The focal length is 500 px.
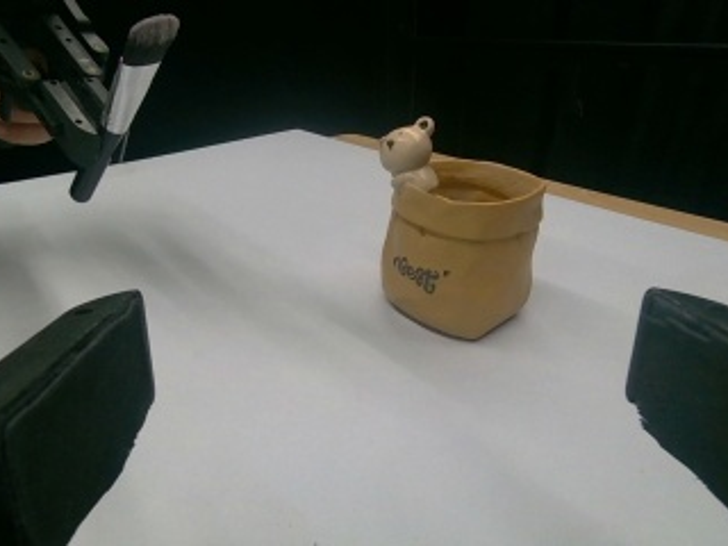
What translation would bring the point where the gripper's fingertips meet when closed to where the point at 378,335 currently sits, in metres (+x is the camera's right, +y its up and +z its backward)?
(0.004, -0.028, -0.159)

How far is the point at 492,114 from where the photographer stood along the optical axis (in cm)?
155.8

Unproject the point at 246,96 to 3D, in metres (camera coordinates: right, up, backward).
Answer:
(-0.292, 0.439, -1.216)

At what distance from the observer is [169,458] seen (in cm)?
19.6

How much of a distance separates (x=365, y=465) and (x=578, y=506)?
0.08 meters

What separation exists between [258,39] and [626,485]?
4.121ft

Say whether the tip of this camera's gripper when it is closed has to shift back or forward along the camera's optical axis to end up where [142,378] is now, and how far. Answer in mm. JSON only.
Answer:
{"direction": "back", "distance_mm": 30}

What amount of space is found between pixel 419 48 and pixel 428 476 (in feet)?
4.99

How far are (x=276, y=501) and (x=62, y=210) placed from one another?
15.82 inches

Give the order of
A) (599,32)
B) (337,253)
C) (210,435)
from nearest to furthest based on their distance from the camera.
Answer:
(210,435) → (337,253) → (599,32)

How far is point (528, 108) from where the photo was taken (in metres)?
1.52

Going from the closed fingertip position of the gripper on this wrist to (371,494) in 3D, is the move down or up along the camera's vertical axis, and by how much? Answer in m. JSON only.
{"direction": "down", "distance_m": 0.075}

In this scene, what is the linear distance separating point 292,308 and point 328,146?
15.59 inches

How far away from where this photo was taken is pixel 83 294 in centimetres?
31.5

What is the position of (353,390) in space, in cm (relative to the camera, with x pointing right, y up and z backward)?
(-0.5, -5.5, -23.3)

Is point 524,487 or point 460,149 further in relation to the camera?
point 460,149

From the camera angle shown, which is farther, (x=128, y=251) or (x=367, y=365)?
(x=128, y=251)

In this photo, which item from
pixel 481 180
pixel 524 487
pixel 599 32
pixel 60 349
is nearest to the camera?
pixel 60 349

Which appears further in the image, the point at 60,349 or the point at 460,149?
the point at 460,149

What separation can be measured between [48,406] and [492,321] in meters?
0.23

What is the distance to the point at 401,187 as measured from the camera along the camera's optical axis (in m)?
0.26

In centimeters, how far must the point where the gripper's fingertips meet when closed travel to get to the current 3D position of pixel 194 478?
12.5

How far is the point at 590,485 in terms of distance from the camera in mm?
186

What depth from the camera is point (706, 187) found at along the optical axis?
1.79 metres

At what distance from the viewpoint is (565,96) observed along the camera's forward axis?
1.49m

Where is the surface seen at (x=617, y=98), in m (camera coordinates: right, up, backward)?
(0.890, 0.613, -1.769)

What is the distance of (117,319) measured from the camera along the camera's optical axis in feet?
0.25
